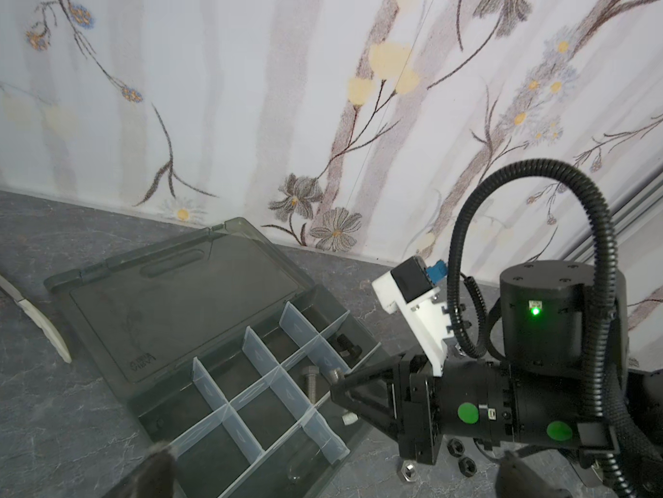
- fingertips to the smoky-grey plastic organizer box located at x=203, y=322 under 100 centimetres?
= yes
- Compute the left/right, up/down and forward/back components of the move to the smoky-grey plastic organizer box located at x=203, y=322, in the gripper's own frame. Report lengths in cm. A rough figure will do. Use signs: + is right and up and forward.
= (-18, -16, 32)
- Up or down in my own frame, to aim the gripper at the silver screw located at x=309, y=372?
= down
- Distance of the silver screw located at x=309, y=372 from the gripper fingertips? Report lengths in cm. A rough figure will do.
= 36
